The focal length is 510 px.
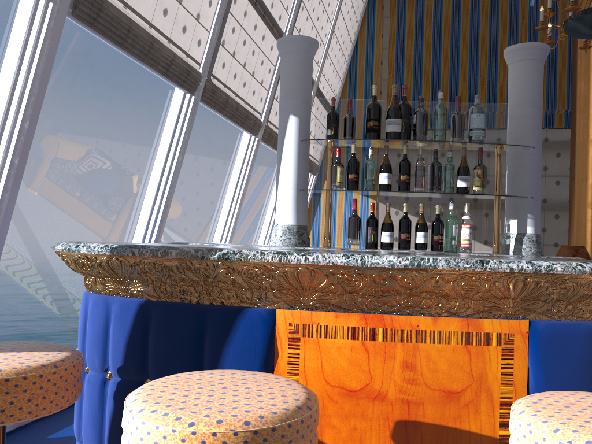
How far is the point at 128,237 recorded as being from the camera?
80.7 feet

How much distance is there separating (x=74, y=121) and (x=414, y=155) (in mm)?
23583

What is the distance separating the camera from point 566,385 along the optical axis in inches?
55.1

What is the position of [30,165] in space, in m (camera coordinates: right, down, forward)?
(-11.73, -2.62, 21.74)

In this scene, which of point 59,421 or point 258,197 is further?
point 258,197

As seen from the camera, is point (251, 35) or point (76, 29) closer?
point (251, 35)

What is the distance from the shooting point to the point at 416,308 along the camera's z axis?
1.41 metres

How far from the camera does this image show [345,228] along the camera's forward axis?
109 inches

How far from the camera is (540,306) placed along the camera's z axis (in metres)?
1.40

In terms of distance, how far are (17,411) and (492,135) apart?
2484 mm

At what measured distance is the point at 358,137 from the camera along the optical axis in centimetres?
279

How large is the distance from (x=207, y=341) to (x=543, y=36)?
7.68 m

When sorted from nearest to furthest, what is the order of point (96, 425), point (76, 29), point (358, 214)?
point (96, 425), point (358, 214), point (76, 29)

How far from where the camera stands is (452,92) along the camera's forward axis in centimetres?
769

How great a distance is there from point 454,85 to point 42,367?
7.50 m

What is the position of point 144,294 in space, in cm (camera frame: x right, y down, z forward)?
(-49, 20, 155)

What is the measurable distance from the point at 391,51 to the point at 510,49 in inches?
214

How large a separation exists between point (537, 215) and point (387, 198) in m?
0.80

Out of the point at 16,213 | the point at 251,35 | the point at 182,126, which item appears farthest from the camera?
the point at 16,213

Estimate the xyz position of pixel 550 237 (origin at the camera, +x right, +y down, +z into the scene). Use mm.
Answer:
(3540, 144, 7468)

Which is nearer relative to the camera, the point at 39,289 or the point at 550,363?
the point at 550,363

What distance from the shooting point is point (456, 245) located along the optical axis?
104 inches

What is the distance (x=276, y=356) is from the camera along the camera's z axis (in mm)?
1445
